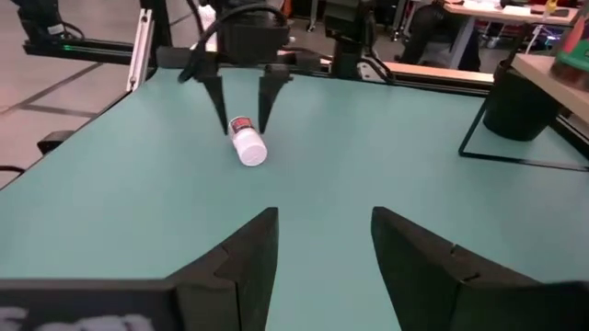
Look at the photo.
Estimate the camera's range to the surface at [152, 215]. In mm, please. 298
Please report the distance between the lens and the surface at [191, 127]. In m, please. 0.423
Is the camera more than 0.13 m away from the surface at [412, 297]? No
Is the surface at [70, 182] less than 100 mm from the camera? No
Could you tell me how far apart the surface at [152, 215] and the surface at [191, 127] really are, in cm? 16.3
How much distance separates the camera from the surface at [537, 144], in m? 0.465
